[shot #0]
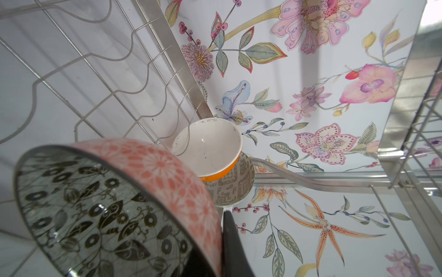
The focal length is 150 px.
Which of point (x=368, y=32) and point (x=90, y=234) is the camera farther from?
Point (x=368, y=32)
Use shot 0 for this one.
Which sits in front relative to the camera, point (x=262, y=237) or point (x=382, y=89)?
Point (x=382, y=89)
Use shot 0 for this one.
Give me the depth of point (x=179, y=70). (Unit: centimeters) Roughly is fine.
Approx. 27 centimeters
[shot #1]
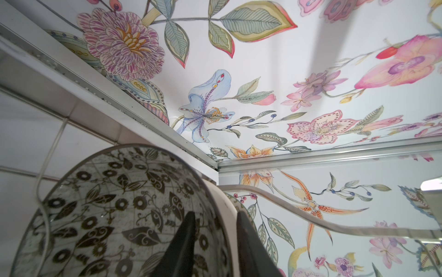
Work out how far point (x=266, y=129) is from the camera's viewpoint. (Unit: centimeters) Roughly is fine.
Approx. 39 centimeters
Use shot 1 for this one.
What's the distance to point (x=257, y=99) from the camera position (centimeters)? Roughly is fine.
Approx. 29 centimeters
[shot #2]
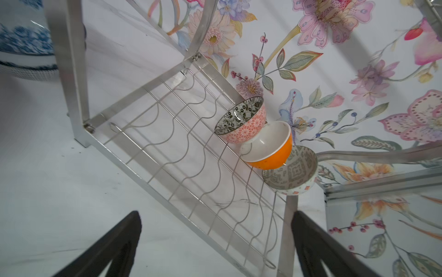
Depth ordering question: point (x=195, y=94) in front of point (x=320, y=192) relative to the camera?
Yes
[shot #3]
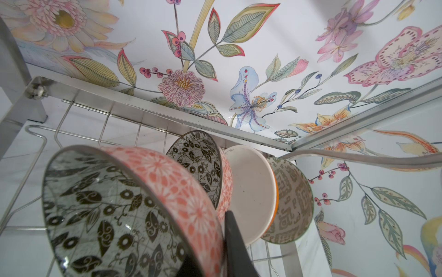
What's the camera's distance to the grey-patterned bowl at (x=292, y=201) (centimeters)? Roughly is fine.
Approx. 26 centimeters
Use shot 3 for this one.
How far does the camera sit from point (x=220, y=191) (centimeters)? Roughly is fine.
Approx. 14 centimeters
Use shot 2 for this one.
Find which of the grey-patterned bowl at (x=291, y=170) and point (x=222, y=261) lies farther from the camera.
The grey-patterned bowl at (x=291, y=170)
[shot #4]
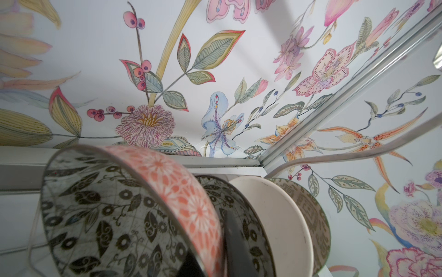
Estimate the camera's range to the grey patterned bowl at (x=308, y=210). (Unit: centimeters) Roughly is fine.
Approx. 23 centimeters
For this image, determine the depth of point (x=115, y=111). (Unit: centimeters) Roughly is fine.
Approx. 20 centimeters
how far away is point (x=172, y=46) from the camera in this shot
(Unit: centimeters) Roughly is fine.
Approx. 19 centimeters
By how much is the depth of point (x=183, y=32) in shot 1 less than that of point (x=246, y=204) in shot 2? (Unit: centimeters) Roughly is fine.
16 centimeters
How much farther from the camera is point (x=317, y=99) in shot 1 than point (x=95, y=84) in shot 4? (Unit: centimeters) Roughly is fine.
12 centimeters
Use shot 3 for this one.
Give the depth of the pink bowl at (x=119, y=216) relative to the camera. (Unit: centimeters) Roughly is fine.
Approx. 11 centimeters
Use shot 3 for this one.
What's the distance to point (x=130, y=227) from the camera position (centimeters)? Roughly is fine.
Approx. 11 centimeters
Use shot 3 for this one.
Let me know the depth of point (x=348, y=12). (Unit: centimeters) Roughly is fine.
Approx. 23 centimeters
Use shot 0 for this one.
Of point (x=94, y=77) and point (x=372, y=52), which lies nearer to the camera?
Point (x=94, y=77)
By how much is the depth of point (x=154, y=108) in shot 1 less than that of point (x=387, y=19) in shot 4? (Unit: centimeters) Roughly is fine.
5 centimeters
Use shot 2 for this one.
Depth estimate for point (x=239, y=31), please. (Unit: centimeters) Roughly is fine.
Approx. 40 centimeters
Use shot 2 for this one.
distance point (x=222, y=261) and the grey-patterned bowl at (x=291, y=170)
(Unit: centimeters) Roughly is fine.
Approx. 24 centimeters
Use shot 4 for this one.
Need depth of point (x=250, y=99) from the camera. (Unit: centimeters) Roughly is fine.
Approx. 34 centimeters
